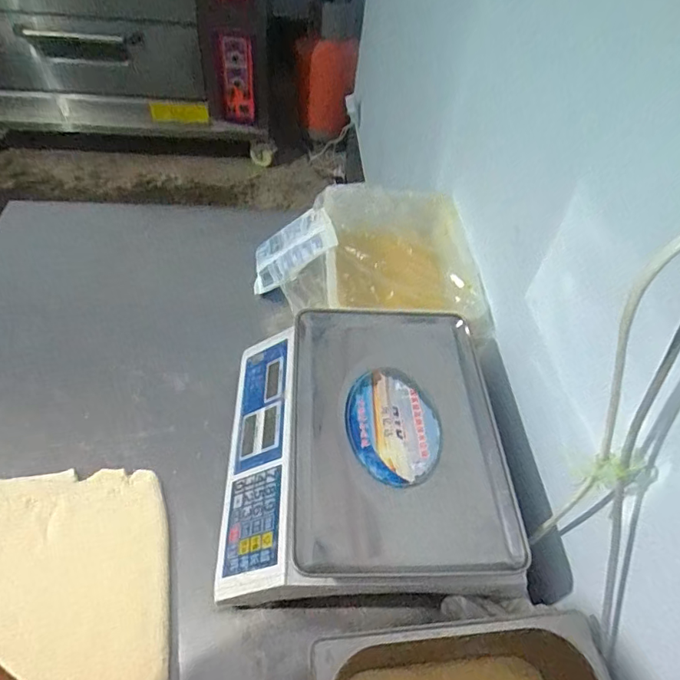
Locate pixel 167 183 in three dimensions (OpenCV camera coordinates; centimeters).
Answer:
(-85.7, -77.7, 247.0)

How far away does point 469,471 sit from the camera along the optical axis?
55.4 centimetres

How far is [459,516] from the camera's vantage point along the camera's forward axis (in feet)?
1.675

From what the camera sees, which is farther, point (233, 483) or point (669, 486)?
point (233, 483)

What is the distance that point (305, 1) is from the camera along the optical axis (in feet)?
6.668

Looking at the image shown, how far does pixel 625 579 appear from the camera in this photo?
1.447 feet

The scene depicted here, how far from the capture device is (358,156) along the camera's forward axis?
7.552 ft

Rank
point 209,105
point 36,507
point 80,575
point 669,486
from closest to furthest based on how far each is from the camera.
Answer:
point 669,486 → point 80,575 → point 36,507 → point 209,105

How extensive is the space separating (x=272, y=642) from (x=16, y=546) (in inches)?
11.81

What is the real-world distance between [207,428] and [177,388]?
95 mm

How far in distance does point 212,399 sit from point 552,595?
0.479 m

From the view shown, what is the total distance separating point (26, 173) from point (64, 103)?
1.220 feet

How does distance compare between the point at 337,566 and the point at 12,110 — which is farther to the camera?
the point at 12,110

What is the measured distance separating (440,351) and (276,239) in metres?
0.390

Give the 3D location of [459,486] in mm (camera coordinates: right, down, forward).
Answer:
(129, 159, 539)

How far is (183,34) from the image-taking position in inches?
81.86

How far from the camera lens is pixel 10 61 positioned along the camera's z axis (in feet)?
7.207

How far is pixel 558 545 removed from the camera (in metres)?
0.554

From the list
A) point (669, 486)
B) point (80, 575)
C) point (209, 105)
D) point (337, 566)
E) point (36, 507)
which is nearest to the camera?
point (669, 486)

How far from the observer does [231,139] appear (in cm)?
245.8

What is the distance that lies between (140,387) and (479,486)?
48.9 cm

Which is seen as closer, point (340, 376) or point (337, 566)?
point (337, 566)

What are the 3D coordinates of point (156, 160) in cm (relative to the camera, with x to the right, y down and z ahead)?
(-90.8, -89.2, 246.3)
